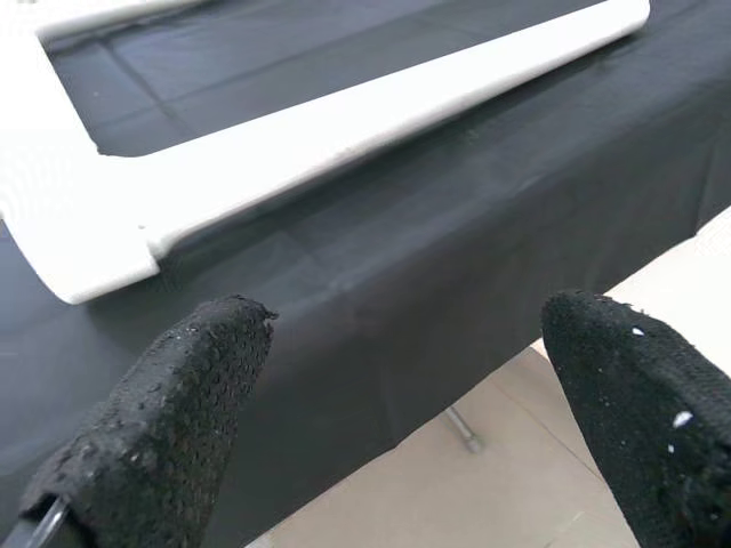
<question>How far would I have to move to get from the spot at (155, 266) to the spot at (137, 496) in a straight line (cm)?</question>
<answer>17.4</answer>
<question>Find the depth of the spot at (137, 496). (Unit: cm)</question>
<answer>5.6</answer>
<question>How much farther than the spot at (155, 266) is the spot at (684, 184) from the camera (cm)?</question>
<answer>11.9</answer>
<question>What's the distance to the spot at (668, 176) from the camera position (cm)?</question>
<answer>31.7</answer>
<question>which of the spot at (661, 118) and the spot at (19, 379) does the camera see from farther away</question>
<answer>spot at (661, 118)</answer>
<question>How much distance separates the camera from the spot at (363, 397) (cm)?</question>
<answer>24.3</answer>
